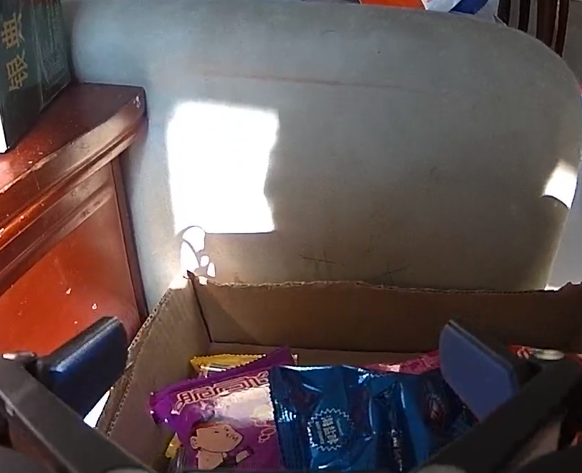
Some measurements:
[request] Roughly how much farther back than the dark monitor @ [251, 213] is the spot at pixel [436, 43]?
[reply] I can't see the dark monitor here.
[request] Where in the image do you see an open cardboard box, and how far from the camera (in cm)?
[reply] [384, 317], 35.2 cm
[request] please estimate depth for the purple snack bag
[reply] 24.5 cm
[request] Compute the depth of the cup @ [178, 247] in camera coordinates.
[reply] I can't find the cup in this picture.
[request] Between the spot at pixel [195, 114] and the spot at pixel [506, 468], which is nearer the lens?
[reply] the spot at pixel [506, 468]
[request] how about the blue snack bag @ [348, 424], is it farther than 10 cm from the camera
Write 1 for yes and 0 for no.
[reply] 1
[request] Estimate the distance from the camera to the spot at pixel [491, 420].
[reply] 7.5 cm
